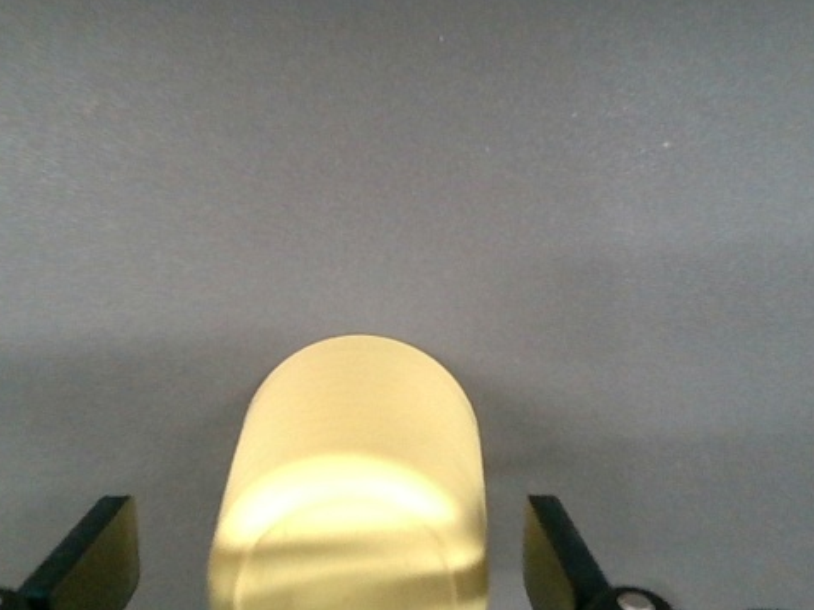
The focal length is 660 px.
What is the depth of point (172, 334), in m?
0.204
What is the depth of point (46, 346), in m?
0.205
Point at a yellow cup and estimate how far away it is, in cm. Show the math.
Location: (349, 575)
Edges: (220, 514), (484, 514)
Apparent span = 484 - 220 = 264 px
Actual span ≈ 5.5 cm
Distance = focal length · actual span / apparent span = 660 · 5.5 / 264 = 13.8 cm
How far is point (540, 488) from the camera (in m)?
0.210
